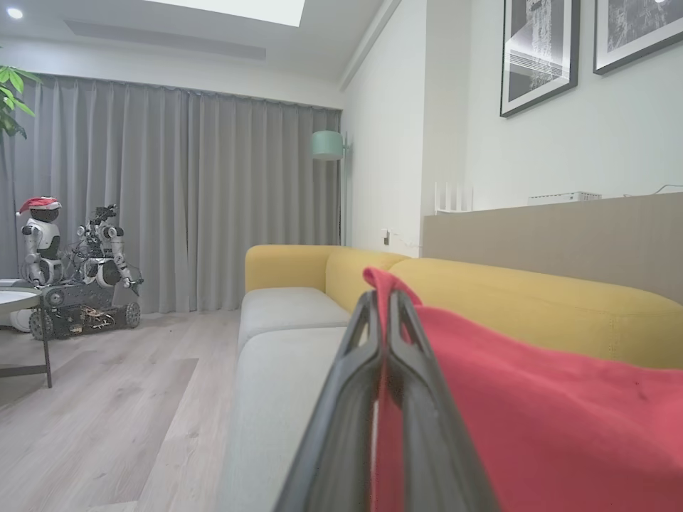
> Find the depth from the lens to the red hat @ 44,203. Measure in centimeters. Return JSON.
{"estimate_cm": 296}
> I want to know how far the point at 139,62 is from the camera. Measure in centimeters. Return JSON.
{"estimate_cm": 328}
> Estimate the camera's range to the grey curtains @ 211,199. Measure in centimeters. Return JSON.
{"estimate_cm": 353}
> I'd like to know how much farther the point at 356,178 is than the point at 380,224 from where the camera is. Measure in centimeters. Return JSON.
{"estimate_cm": 60}
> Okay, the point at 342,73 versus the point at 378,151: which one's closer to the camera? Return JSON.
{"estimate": "point at 378,151"}
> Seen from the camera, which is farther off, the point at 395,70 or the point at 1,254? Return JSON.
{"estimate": "point at 1,254"}
